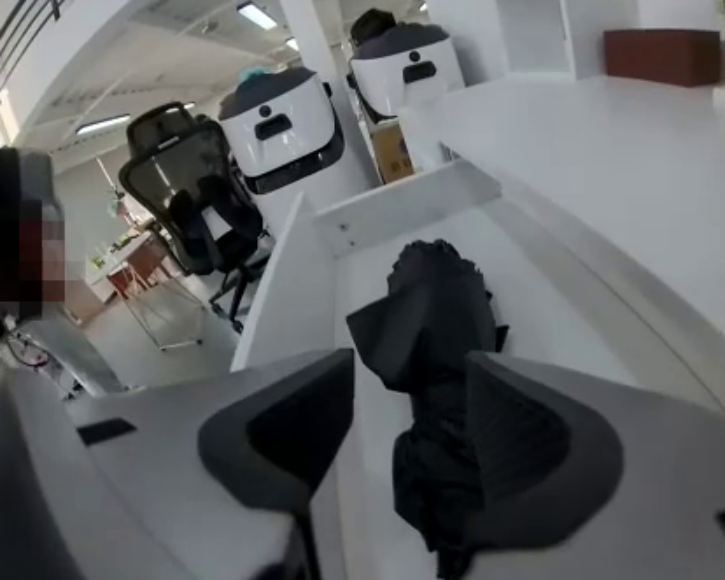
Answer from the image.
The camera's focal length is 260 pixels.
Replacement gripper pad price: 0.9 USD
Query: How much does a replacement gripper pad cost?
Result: 0.9 USD
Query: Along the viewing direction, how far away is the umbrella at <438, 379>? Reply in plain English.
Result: It's 0.171 m away.
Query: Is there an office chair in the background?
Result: Yes, there is a black office chair on the left in the background.
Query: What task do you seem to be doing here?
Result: Handling a black item in a drawer
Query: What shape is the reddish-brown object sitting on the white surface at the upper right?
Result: Rectangular
